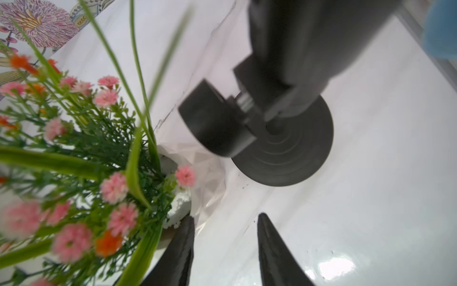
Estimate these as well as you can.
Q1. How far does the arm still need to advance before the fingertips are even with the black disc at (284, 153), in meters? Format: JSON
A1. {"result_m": 0.076}

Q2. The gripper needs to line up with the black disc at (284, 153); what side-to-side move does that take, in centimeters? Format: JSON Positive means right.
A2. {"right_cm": 6.1}

